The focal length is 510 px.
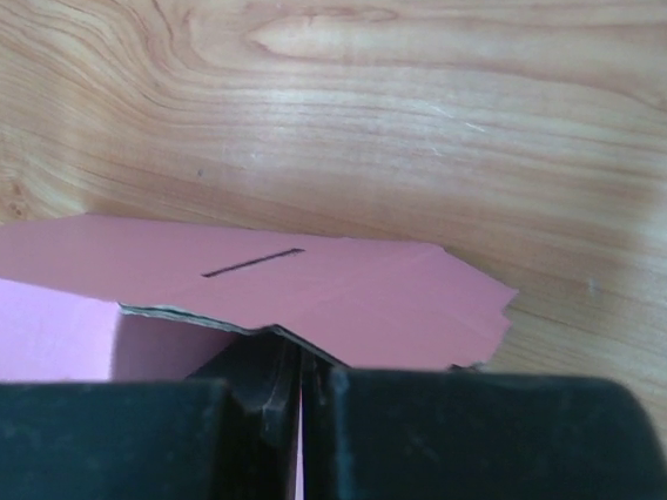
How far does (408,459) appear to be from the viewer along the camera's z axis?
3.1 centimetres

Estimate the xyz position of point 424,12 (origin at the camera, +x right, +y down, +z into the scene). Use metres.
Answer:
(0.022, -0.058, 0.123)

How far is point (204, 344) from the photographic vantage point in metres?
0.095

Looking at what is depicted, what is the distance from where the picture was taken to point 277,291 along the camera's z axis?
3.89 inches

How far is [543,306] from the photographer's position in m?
0.127

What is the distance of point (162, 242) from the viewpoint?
146 mm

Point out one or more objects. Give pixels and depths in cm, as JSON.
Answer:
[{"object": "slit", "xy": [254, 262], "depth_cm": 12.3}]

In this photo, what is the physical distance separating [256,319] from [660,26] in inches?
3.85

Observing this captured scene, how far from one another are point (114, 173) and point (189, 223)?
0.043m

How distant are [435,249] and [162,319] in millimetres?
74

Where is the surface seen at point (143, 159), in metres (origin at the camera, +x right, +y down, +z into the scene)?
(-0.071, -0.034, 0.184)

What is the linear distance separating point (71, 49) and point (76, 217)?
67 millimetres

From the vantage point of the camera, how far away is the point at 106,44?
17.9cm

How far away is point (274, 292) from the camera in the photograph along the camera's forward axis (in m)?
0.098

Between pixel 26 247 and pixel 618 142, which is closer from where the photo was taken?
pixel 618 142

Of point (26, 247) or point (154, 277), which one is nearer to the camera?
point (154, 277)

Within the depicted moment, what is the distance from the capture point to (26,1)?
0.645 ft

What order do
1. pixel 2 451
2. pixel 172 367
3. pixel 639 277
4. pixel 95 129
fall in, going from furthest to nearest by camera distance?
pixel 95 129 > pixel 639 277 > pixel 172 367 > pixel 2 451
